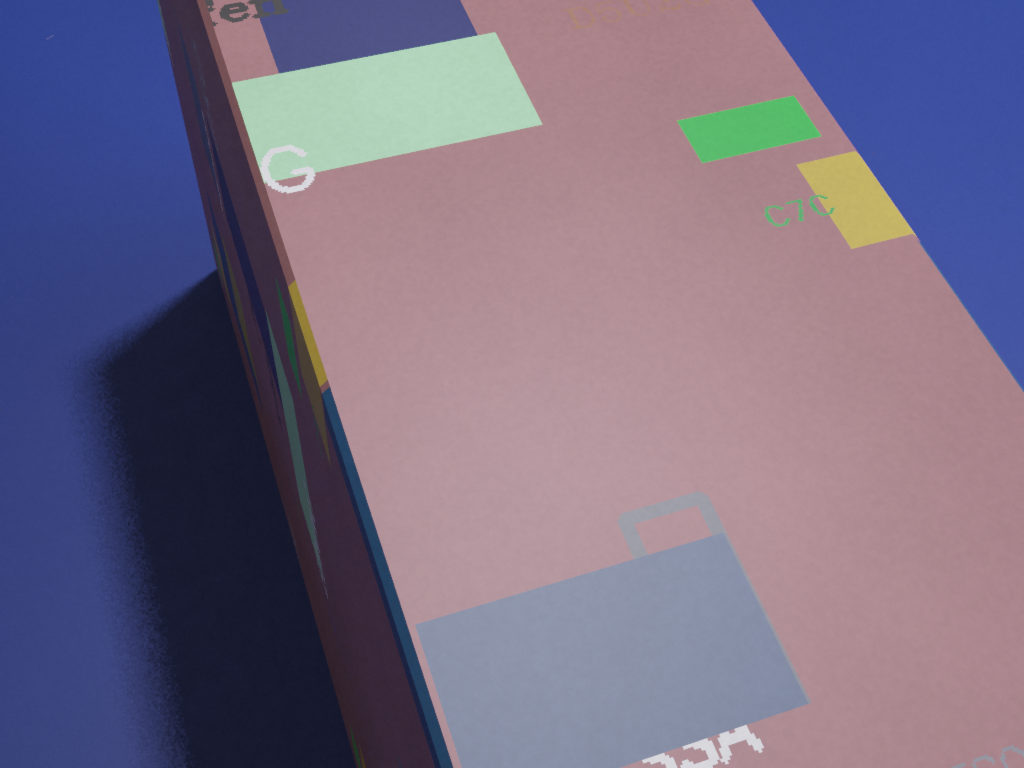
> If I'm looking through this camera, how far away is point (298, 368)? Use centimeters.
roughly 13.6 cm
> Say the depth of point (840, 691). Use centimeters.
roughly 9.9 cm
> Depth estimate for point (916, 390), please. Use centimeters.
roughly 11.7 cm
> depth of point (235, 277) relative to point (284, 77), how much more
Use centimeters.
roughly 9.8 cm
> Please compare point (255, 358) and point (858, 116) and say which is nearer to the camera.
point (255, 358)
